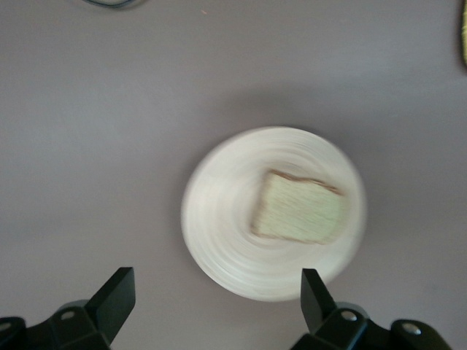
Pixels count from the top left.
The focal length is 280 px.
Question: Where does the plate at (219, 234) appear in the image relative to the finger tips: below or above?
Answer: In the image, the plate at (219, 234) is above the finger tips.

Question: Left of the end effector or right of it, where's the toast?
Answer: In the photo, the toast is found to the right of the gripper.

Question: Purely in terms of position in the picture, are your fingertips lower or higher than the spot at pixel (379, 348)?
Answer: The fingertips are higher in the picture.

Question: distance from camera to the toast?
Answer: The range from the camera to the toast is 47.5 centimeters.

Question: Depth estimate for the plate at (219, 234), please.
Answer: The distance between the lens and the plate is 48.1 centimeters.

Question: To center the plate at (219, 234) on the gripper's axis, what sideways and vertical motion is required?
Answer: The sideways and vertical offset from the gripper's axis to the plate at (219, 234) is 1.8 centimeters to the left and 6.1 centimeters down.

